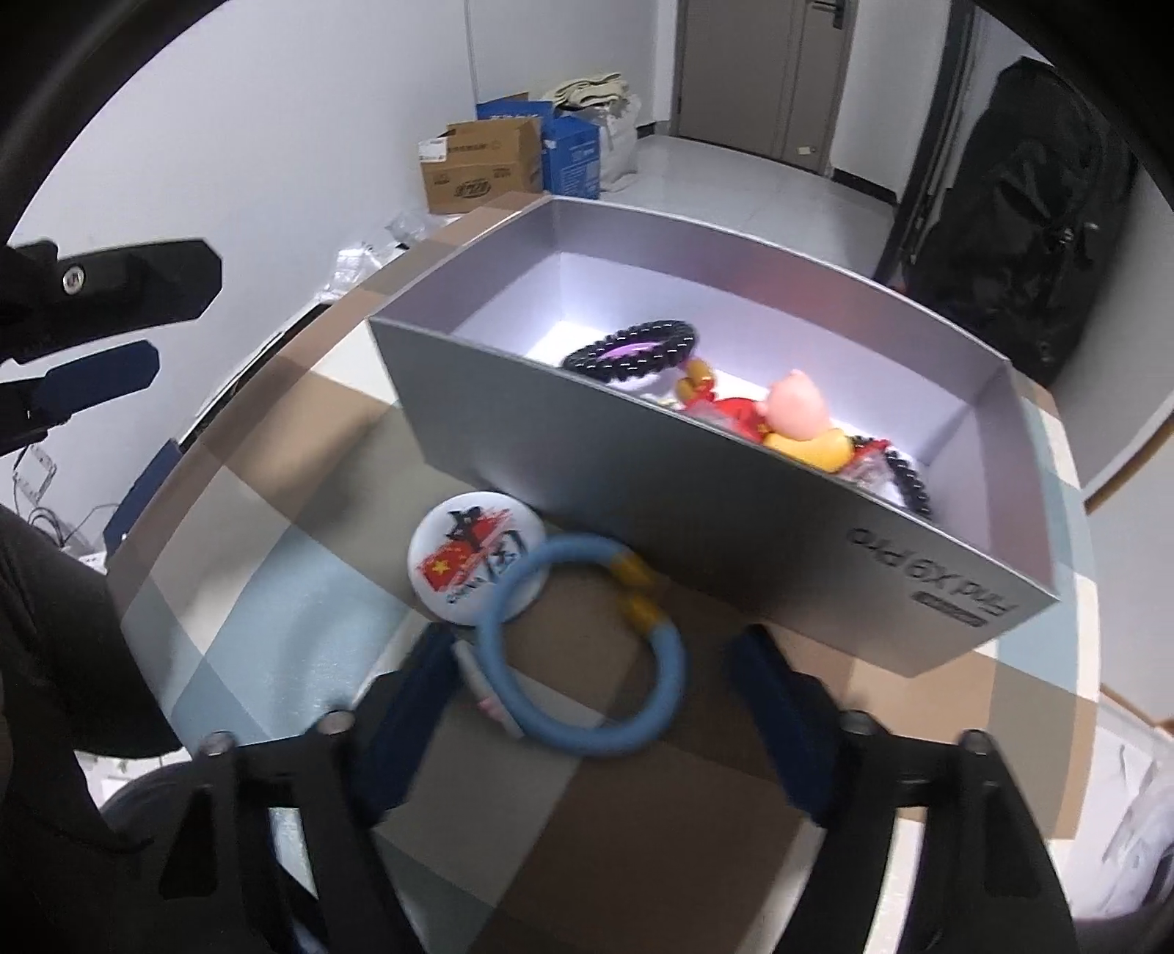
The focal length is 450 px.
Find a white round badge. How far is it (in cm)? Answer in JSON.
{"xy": [461, 553], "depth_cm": 12.6}
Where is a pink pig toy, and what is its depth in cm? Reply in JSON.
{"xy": [799, 410], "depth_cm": 12.5}
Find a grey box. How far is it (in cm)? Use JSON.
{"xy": [660, 470], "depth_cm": 9.3}
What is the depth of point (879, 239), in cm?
122.2
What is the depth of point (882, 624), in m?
0.096
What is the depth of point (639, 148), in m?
1.587
